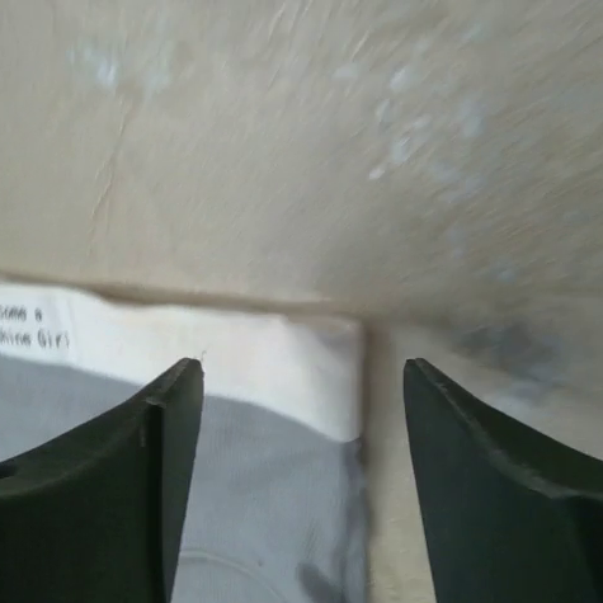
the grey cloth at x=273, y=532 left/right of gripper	left
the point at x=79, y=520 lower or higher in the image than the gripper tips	lower
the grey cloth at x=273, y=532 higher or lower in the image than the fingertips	lower
